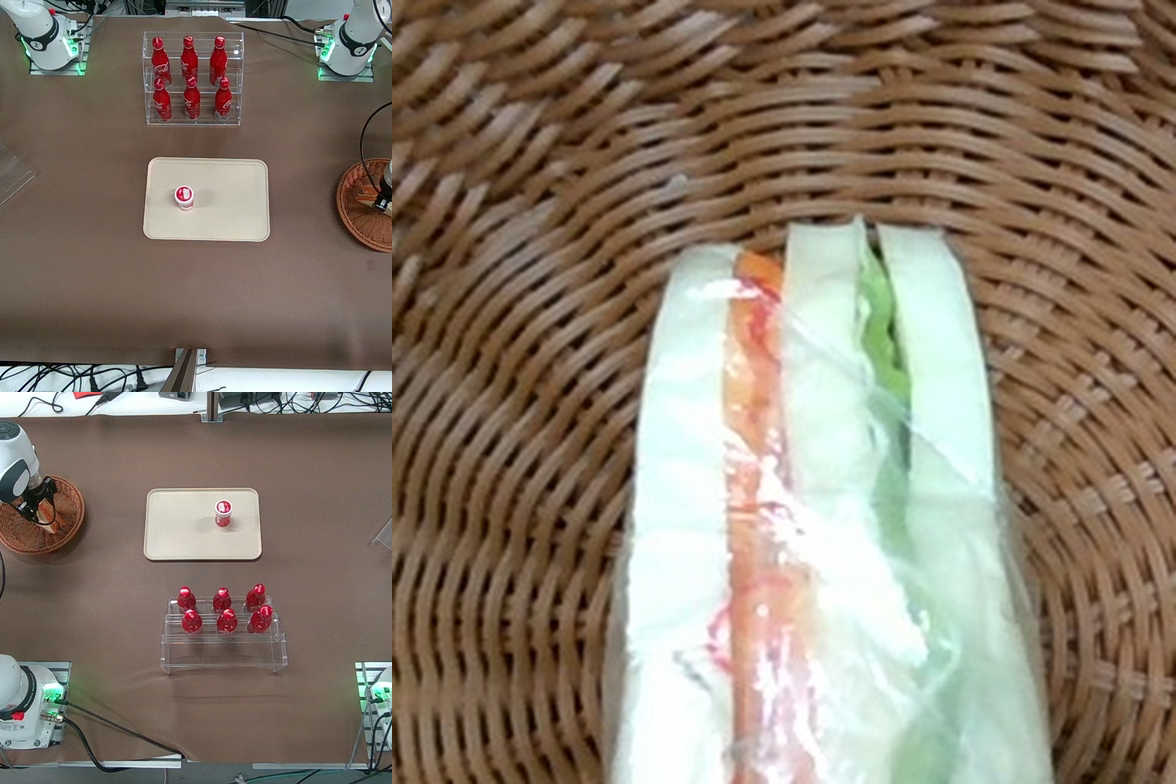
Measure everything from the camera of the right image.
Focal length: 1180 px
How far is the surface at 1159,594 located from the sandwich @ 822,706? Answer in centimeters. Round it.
10 centimeters

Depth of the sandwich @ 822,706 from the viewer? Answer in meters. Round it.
0.13 meters

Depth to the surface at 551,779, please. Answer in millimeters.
224 millimeters

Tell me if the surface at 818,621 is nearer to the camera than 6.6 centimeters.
no

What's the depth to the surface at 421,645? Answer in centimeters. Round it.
23 centimeters

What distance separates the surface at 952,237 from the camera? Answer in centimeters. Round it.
21 centimeters

